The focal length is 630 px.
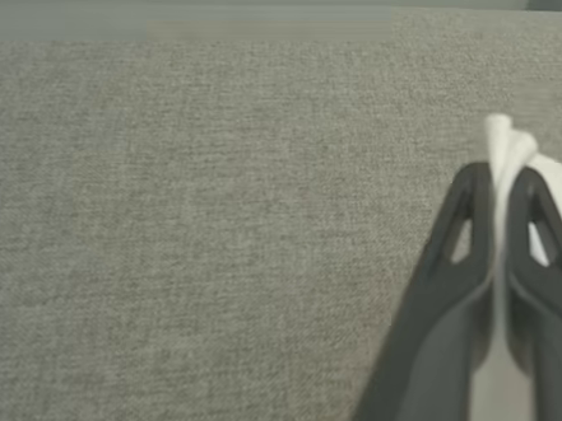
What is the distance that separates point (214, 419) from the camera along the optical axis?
13.4 centimetres

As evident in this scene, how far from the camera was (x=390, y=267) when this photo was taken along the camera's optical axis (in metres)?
0.15

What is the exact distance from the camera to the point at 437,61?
0.647 feet

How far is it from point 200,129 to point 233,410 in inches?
3.10

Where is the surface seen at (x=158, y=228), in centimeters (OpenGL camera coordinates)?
(-2.7, -0.4, -16.2)

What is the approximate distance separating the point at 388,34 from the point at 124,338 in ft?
0.41

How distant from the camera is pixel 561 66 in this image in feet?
0.64

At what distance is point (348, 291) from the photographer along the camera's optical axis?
5.80 inches

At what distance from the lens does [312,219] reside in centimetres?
16.0

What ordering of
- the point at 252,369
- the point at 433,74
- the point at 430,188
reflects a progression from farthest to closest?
the point at 433,74
the point at 430,188
the point at 252,369

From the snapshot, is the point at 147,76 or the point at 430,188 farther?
the point at 147,76

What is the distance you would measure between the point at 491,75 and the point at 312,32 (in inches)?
2.40

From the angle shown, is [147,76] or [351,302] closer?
[351,302]

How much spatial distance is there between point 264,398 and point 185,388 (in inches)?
0.62

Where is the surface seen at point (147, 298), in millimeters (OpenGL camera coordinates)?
(-27, -19, -151)

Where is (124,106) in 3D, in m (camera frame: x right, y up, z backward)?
(-0.042, 0.030, -0.189)

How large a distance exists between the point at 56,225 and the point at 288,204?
0.05 meters

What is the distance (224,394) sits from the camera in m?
0.14

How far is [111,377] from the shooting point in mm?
141

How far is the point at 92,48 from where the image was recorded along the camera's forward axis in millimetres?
208

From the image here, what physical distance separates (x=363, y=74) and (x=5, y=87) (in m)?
0.10

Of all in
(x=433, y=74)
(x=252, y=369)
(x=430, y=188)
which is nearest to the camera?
(x=252, y=369)

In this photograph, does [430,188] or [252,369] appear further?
[430,188]
